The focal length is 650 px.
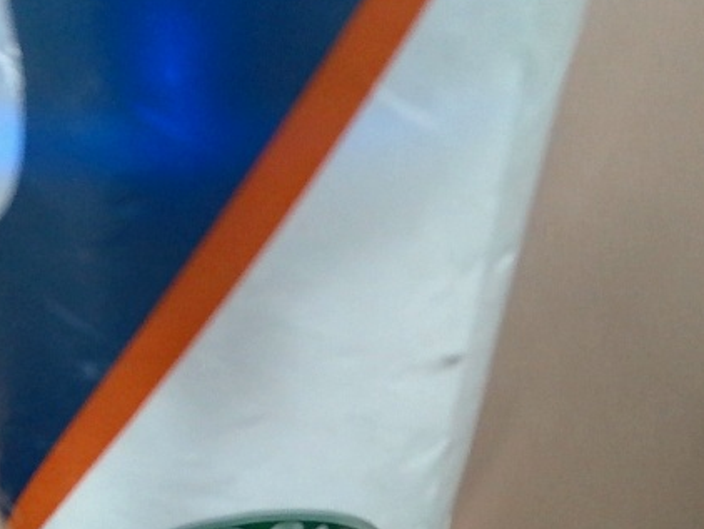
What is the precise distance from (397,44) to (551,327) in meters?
0.274

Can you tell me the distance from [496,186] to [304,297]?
24mm

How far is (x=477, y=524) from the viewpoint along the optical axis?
11.00 inches

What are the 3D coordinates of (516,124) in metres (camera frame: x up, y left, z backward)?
(0.014, -0.017, -0.070)

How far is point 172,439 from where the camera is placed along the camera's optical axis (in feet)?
0.238

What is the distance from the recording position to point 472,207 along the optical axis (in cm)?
7.1

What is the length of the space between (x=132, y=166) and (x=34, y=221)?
0.012 metres

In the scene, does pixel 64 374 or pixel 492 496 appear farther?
pixel 492 496

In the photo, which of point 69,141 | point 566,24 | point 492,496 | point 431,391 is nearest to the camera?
point 69,141

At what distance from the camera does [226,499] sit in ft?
0.252

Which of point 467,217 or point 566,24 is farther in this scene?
point 566,24

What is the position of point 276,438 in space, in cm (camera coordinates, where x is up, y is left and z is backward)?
(-2.1, 0.9, -7.5)

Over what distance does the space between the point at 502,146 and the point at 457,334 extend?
0.022m

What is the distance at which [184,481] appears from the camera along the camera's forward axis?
0.246ft

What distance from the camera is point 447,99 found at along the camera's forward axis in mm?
65

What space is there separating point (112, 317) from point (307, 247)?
22 mm

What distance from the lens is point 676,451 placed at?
294 mm

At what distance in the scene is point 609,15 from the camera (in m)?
0.398

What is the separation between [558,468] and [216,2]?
0.280 meters

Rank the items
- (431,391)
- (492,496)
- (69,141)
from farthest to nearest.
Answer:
1. (492,496)
2. (431,391)
3. (69,141)

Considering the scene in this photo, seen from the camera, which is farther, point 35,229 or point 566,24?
point 566,24

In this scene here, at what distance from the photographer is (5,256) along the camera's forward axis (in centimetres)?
6.3

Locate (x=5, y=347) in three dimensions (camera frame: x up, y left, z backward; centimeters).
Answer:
(-0.9, 3.9, -6.8)
